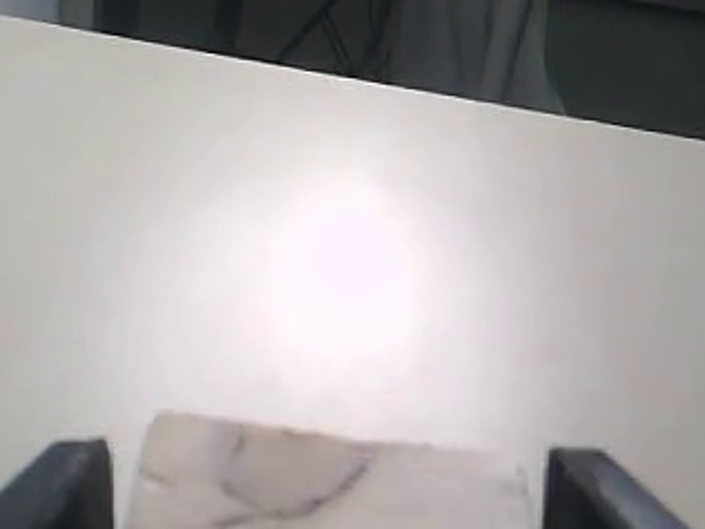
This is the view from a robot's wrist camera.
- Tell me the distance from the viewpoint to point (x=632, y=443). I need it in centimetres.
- About 50.4cm.
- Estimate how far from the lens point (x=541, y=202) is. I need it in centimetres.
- About 70.3cm.
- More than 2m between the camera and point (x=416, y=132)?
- No.
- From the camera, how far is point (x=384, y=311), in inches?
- About 22.1in.
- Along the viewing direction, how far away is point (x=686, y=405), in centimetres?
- About 53.8cm.
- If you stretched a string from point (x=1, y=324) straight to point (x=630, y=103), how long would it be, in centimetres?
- About 250.0cm.
